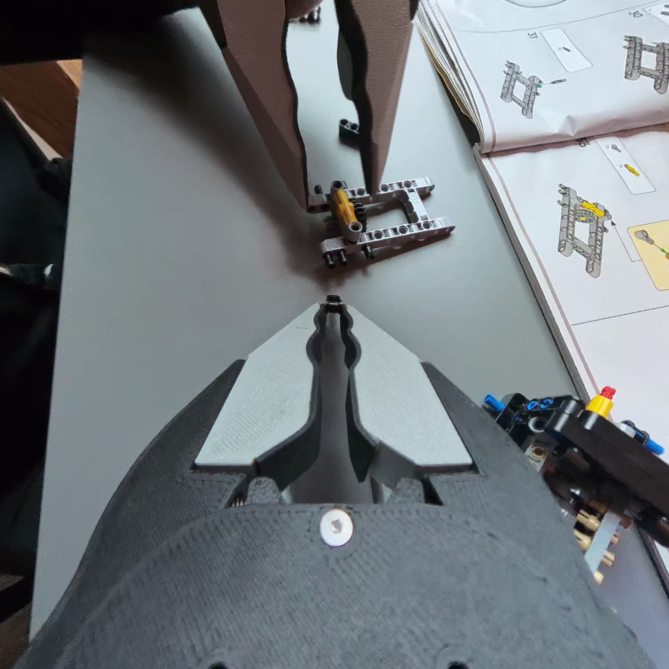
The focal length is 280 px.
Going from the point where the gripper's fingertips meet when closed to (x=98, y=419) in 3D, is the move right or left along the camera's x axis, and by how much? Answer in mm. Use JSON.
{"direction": "left", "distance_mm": 126}

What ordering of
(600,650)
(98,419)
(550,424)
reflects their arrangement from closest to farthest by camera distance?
(600,650) → (550,424) → (98,419)

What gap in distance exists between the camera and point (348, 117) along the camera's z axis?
0.682 ft

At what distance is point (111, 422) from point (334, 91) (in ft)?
0.89

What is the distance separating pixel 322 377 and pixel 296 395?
0.240 ft

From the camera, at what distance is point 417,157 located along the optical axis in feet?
0.65

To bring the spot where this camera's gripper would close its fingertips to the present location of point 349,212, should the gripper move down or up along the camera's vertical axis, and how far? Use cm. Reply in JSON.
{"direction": "up", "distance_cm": 5.4}

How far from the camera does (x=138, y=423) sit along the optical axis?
0.15m

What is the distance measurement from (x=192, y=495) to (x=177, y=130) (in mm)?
251

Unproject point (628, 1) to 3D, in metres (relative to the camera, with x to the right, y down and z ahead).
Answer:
(0.235, -0.267, 0.225)

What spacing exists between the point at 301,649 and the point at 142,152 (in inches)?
10.74

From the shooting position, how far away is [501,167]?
18.8 cm

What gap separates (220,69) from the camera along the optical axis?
22.4 cm

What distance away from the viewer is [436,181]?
0.19 meters

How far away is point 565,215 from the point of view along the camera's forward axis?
17.7cm

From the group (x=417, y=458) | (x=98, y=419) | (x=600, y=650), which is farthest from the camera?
(x=98, y=419)

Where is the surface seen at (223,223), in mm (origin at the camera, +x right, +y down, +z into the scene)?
(-73, -73, 184)

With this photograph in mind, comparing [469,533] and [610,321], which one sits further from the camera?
[610,321]

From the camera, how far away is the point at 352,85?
0.13 meters

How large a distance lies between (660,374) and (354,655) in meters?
0.20

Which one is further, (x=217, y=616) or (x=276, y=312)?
(x=276, y=312)

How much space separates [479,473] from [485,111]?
22.9 centimetres

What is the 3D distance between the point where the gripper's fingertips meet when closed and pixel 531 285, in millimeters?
121

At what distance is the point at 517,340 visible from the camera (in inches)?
6.27

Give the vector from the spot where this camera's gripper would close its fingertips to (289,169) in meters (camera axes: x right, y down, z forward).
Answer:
(-0.021, -0.064, -0.021)

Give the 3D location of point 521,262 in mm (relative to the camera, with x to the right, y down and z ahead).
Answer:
(115, -44, 173)

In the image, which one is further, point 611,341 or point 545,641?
point 611,341
